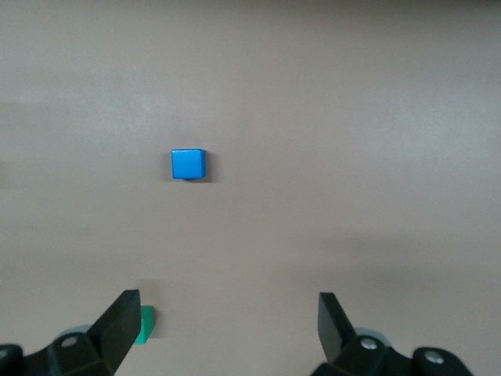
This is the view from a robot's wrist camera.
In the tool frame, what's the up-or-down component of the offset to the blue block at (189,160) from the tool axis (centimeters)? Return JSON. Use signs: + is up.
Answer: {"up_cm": 7}
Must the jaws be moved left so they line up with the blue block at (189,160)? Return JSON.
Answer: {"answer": true}
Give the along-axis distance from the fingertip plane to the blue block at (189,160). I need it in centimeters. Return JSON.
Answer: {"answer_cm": 36}
